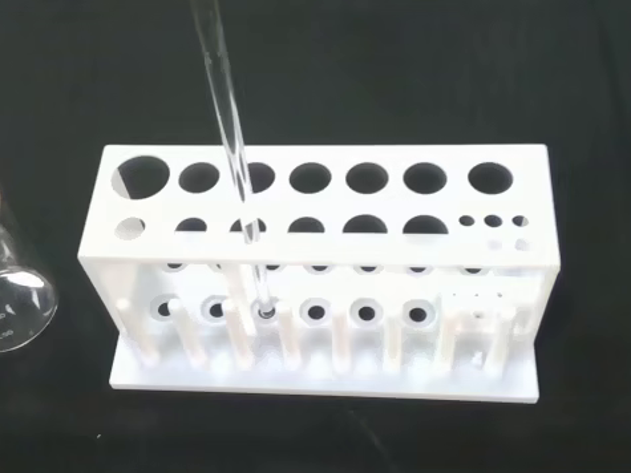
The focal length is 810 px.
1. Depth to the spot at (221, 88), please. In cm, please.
29.2 centimeters
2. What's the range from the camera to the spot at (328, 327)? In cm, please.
44.6 centimeters
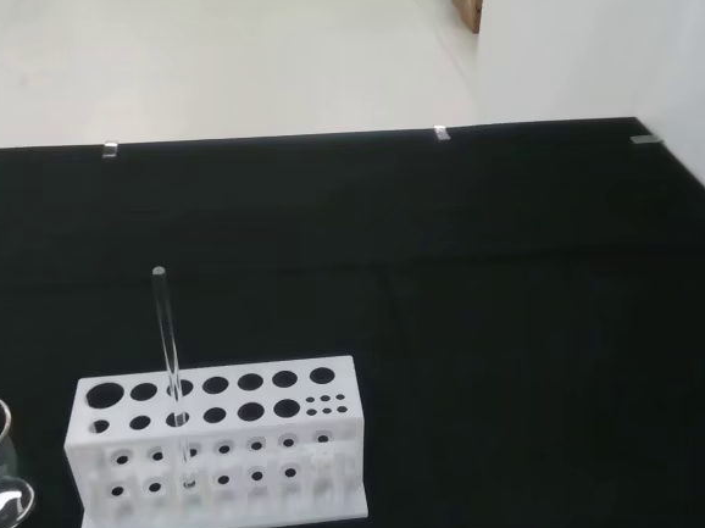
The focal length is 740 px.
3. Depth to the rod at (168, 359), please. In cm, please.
53.8 centimeters
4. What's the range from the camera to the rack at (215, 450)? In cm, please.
62.8 centimeters
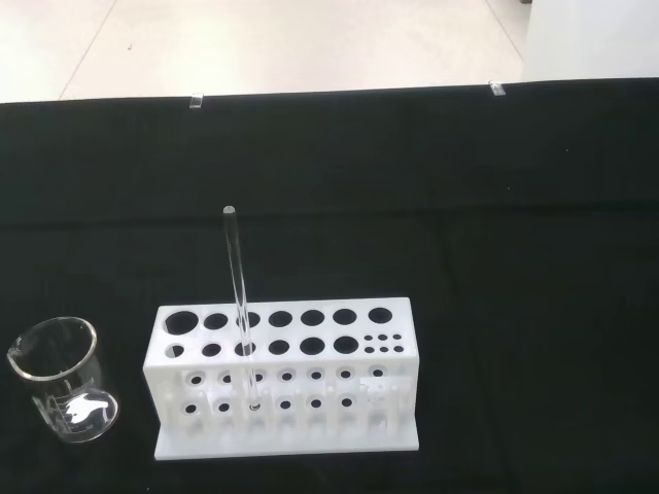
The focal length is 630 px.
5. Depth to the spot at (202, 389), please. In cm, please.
55.9 centimeters
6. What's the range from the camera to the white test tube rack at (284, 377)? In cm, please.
55.0 centimeters
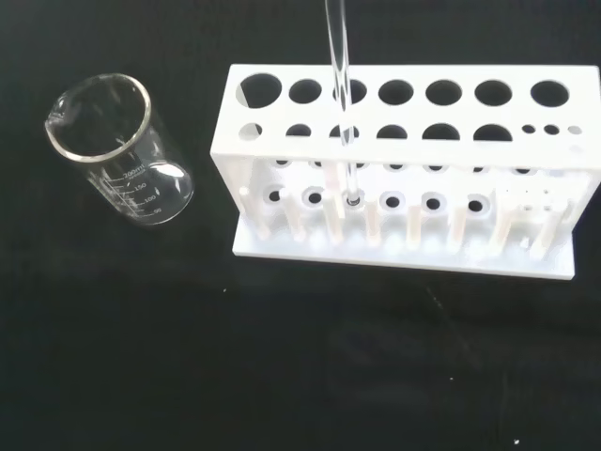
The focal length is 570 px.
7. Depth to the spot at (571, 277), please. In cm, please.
37.2 centimeters
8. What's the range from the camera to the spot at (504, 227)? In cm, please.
35.2 centimeters
